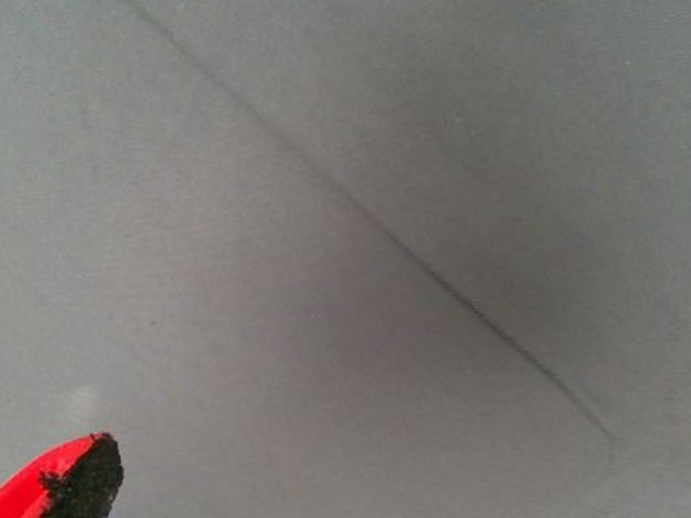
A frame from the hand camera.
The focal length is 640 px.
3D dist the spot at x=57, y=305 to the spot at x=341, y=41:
0.135 meters
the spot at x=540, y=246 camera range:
0.218 meters
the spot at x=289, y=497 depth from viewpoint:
0.252 meters
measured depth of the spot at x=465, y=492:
0.248 meters
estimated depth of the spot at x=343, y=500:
0.252 meters
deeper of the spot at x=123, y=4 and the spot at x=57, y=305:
The spot at x=57, y=305
